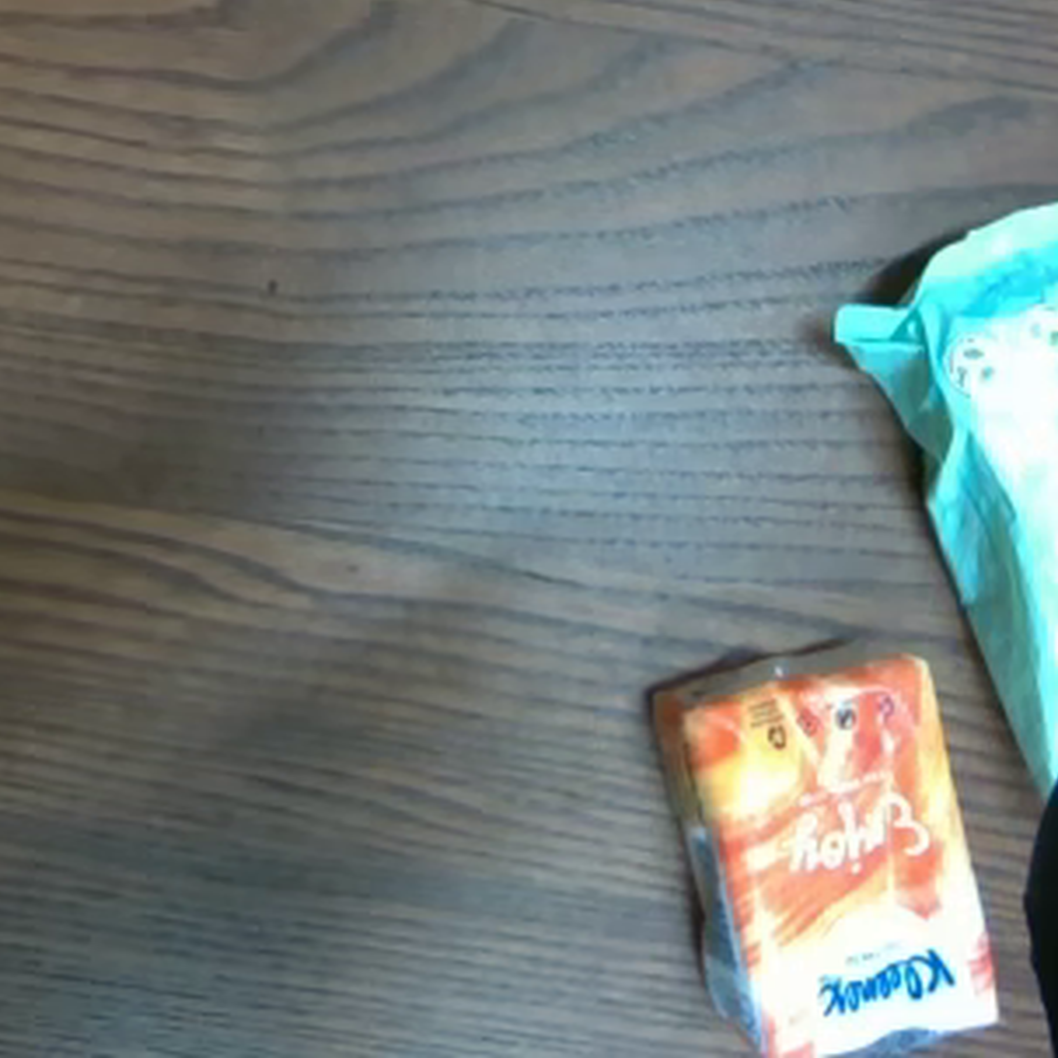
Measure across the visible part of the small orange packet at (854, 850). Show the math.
True span ≈ 5.2 cm
Edge pixels: (698, 882), (961, 829)
Span in pixels = sqrt((961 - 698)^2 + (882 - 829)^2) = 268 px
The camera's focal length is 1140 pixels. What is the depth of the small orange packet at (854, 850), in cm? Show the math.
Distance from the camera = focal length * true span / span in pixels = 1140 * 5.2 / 268 = 22.1 cm
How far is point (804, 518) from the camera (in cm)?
25.3
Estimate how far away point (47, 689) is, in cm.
25.1
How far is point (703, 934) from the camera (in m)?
0.243
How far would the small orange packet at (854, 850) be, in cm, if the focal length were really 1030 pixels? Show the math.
Distance from the camera = focal length * true span / span in pixels = 1030 * 5.2 / 268 = 20.0 cm
